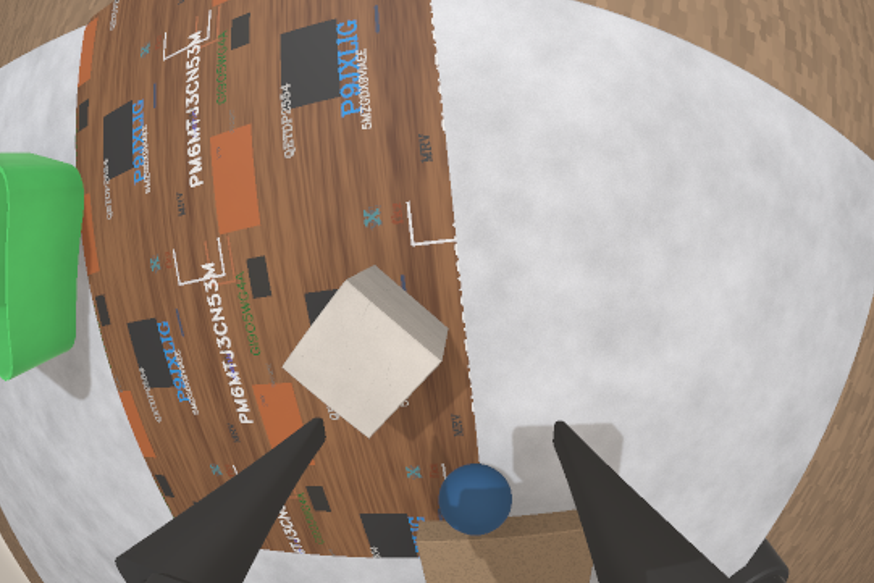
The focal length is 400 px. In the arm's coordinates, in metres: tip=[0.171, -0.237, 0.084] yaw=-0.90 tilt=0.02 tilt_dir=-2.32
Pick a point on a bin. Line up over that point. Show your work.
Bin: at (37, 259)
Going straight down, the gripper lands at: (452, 331)
Gap right in the picture ≈ -0.285 m
Gap up in the picture ≈ 0.067 m
Picture right, in the arm's axes = (cos(yaw), sin(yaw)) = (cos(-0.90), sin(-0.90)) = (0.622, -0.783)
Picture up, in the arm's axes = (-sin(yaw), cos(yaw)) = (0.783, 0.622)
Move = gap right × picture right + gap up × picture up = -0.285 × (0.622, -0.783) + 0.067 × (0.783, 0.622) = (-0.125, 0.265) m
New position = tip + move = (0.171, -0.237) + (-0.125, 0.265) = (0.046, 0.028) m
Distance to move = √((-0.125)² + 0.265²) = 0.293 m
Lined up before the move (within 0.02 m)? 0.293 ≥ 0.02, so no
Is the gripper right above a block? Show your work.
Block: at (369, 349)
Going straight down, the gripper lands at: (452, 331)
Gap right in the picture ≈ -0.032 m
Gap up in the picture ≈ 0.008 m, after correcting for the viewing angle (in raw pixels, the point is below the landing spot)
Picture right, in the arm's axes = (cos(yaw), sin(yaw)) = (cos(-0.90), sin(-0.90)) = (0.622, -0.783)
Picture up, in the arm's axes = (-sin(yaw), cos(yaw)) = (0.783, 0.622)
Move = gap right × picture right + gap up × picture up = -0.032 × (0.622, -0.783) + 0.008 × (0.783, 0.622) = (-0.014, 0.030) m
New position = tip + move = (0.171, -0.237) + (-0.014, 0.030) = (0.157, -0.207) m
Distance to move = √((-0.014)² + 0.030²) = 0.033 m
Lined up (within 0.02 m)? 0.033 ≥ 0.02, so no
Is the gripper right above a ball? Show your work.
Ball: at (475, 499)
Going straight down, the gripper lands at: (452, 331)
Gap right in the picture ≈ 0.012 m
Gap up in the picture ≈ -0.081 m
Picture right, in the arm's axes = (cos(yaw), sin(yaw)) = (cos(-0.90), sin(-0.90)) = (0.622, -0.783)
Picture up, in the arm's axes = (-sin(yaw), cos(yaw)) = (0.783, 0.622)
Move = gap right × picture right + gap up × picture up = 0.012 × (0.622, -0.783) + (-0.081) × (0.783, 0.622) = (-0.056, -0.060) m
New position = tip + move = (0.171, -0.237) + (-0.056, -0.060) = (0.115, -0.297) m
Distance to move = √((-0.056)² + (-0.060)²) = 0.082 m
Lined up (within 0.02 m)? 0.082 ≥ 0.02, so no
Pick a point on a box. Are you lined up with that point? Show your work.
Box: at (508, 572)
Going straight down, the gripper lands at: (452, 331)
Gap right in the picture ≈ 0.035 m
Gap up in the picture ≈ -0.165 m
Picture right, in the arm's axes = (cos(yaw), sin(yaw)) = (cos(-0.90), sin(-0.90)) = (0.622, -0.783)
Picture up, in the arm's axes = (-sin(yaw), cos(yaw)) = (0.783, 0.622)
Move = gap right × picture right + gap up × picture up = 0.035 × (0.622, -0.783) + (-0.165) × (0.783, 0.622) = (-0.107, -0.130) m
New position = tip + move = (0.171, -0.237) + (-0.107, -0.130) = (0.064, -0.367) m
Distance to move = √((-0.107)² + (-0.130)²) = 0.168 m
Lined up (within 0.02 m)? 0.168 ≥ 0.02, so no
